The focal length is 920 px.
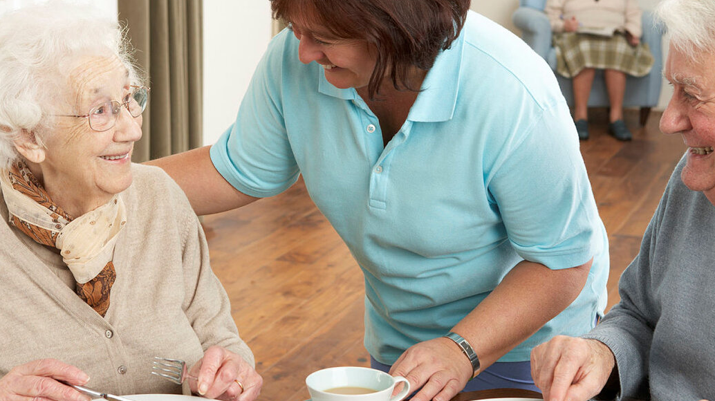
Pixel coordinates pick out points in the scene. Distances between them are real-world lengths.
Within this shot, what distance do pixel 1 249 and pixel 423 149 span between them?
633mm

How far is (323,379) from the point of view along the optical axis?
114 cm

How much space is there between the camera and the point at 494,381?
165 cm

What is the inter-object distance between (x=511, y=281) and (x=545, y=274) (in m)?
0.06

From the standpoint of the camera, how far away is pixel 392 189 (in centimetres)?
147

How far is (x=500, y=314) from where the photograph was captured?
1432mm

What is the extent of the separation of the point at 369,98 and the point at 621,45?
5957 mm

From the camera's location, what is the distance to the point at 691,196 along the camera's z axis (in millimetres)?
1297

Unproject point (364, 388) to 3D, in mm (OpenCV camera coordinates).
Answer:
(8, 236, 1154)

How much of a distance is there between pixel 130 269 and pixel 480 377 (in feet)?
2.16

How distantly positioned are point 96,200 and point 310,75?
411 mm

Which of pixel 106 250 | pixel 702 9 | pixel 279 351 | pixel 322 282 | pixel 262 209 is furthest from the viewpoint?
pixel 262 209

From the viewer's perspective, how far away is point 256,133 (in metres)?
1.67

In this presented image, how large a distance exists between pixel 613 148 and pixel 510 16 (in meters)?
2.35

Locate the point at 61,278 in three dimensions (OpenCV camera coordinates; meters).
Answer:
(-0.43, 0.11, 1.36)

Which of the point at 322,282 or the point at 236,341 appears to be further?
the point at 322,282

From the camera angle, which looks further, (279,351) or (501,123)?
(279,351)

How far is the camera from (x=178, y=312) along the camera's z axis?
56.8 inches

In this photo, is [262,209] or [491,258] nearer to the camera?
[491,258]

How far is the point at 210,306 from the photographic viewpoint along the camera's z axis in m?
1.51

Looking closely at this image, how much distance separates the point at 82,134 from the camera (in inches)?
53.2

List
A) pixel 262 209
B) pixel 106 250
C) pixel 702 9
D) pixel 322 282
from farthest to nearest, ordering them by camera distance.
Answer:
1. pixel 262 209
2. pixel 322 282
3. pixel 106 250
4. pixel 702 9

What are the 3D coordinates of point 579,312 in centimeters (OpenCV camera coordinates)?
(40, 20, 165)
